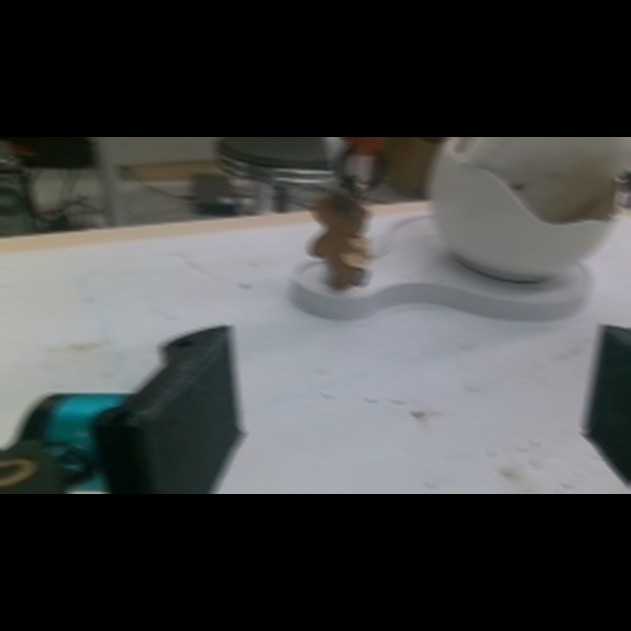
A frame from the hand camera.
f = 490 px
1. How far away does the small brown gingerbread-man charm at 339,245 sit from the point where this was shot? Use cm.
around 30.6 cm
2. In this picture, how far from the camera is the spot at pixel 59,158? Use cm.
around 245.2 cm
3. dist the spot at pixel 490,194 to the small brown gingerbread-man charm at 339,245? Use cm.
around 10.1 cm
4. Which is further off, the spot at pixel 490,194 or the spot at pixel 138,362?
the spot at pixel 490,194
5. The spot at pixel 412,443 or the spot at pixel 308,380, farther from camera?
the spot at pixel 308,380
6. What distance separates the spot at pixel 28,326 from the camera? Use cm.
around 27.9 cm
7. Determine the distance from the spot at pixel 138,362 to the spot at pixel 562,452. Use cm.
around 21.6 cm
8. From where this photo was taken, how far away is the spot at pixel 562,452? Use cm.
around 22.0 cm
